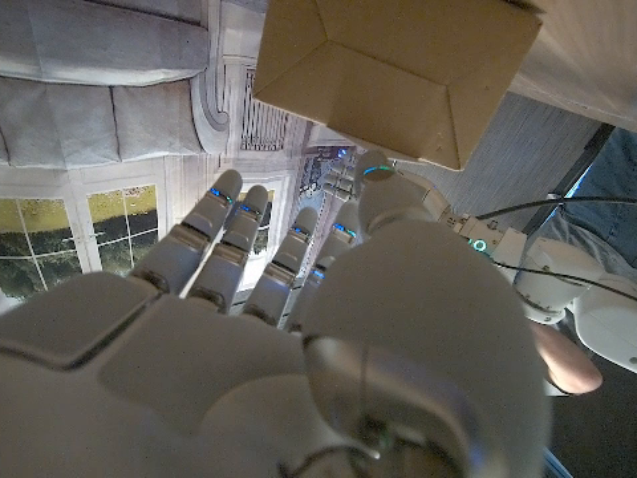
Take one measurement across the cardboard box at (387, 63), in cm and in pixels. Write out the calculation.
Physical span ≈ 14.5 cm
Edges: (263, 34), (506, 92)
Span in the image = √((506 − 263)² + (92 − 34)²) = 250 px
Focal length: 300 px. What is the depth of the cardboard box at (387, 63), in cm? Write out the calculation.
Depth = focal length × physical span / span in the image = 300 × 14.5 / 250 = 17.4 cm
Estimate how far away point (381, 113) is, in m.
0.184
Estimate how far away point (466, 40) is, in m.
0.163
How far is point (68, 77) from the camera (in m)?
0.528
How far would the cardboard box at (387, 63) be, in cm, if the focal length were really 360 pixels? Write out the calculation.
Depth = focal length × physical span / span in the image = 360 × 14.5 / 250 = 20.9 cm
